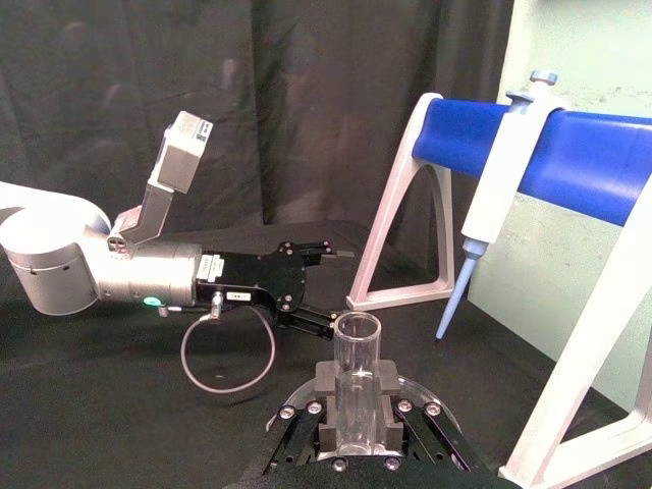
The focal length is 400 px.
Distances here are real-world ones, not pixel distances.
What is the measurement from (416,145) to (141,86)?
1.530ft

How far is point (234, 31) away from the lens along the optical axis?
0.65m

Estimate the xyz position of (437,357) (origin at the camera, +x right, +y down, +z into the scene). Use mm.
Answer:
(129, 129, 461)

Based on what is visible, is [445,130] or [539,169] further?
[445,130]

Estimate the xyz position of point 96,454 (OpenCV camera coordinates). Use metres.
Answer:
(-0.183, 0.168, 0.318)

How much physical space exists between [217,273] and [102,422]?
0.16m

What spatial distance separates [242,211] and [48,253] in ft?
1.61

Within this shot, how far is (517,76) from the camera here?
78.7 cm

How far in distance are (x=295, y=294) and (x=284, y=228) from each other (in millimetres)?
462

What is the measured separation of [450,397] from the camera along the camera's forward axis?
40.4cm

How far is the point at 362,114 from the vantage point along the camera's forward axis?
0.80 m

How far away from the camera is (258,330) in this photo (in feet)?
1.56

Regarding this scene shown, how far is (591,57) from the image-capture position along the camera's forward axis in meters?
0.66

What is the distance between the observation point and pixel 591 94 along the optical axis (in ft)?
2.18

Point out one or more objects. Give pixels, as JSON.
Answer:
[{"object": "test tube", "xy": [357, 372]}]

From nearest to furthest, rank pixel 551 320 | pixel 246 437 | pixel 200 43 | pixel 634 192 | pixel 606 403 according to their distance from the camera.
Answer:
pixel 634 192, pixel 246 437, pixel 606 403, pixel 200 43, pixel 551 320

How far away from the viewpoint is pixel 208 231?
76.5 centimetres

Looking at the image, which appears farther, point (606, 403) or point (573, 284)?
point (573, 284)
